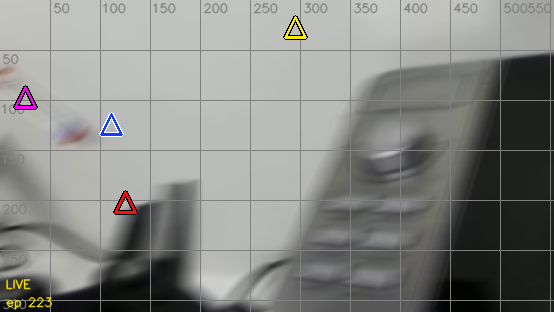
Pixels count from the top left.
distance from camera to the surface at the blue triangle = 64.4 cm
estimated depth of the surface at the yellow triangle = 44.4 cm
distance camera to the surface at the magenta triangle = 66.0 cm
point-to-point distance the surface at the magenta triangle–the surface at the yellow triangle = 35.5 cm
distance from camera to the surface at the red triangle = 77.3 cm
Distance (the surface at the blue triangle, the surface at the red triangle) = 15.8 cm
